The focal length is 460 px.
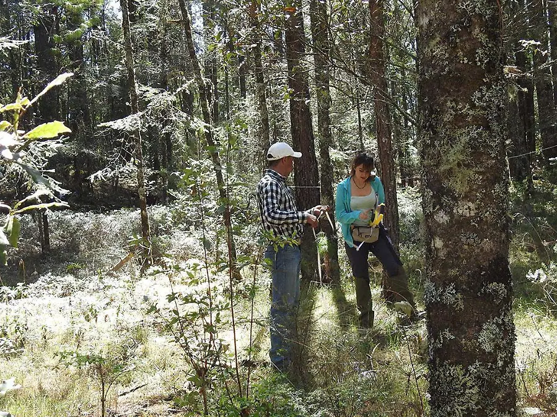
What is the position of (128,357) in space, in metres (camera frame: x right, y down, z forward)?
(-1.45, 1.45, 4.57)

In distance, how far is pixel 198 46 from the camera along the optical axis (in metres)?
21.7

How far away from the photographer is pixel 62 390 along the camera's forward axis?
3.93m

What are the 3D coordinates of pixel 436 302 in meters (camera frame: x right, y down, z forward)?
(0.71, 0.42, 2.03)

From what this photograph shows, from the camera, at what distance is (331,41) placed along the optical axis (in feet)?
13.9

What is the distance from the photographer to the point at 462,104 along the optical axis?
74.5 inches

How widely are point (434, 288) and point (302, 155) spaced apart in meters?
5.69

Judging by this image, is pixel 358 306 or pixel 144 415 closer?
pixel 144 415

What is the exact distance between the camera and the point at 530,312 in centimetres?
472

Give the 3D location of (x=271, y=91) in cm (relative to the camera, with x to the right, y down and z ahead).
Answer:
(-17, -287, 1133)

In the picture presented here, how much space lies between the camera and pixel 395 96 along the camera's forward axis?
8.30 meters

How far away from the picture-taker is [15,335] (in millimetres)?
5292

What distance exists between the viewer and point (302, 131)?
24.5 feet

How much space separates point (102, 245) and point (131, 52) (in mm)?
10968

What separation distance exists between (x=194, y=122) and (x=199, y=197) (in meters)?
7.36

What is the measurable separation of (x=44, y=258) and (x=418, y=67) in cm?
2150

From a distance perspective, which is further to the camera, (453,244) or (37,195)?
(453,244)

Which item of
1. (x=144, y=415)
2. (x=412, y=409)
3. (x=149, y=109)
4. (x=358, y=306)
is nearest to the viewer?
(x=412, y=409)

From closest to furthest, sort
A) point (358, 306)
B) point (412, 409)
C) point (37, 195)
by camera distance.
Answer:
point (37, 195)
point (412, 409)
point (358, 306)

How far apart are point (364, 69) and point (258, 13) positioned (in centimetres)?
121

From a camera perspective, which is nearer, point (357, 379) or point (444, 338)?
point (444, 338)

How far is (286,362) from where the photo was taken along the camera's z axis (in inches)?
154

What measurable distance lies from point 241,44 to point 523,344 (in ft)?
12.4
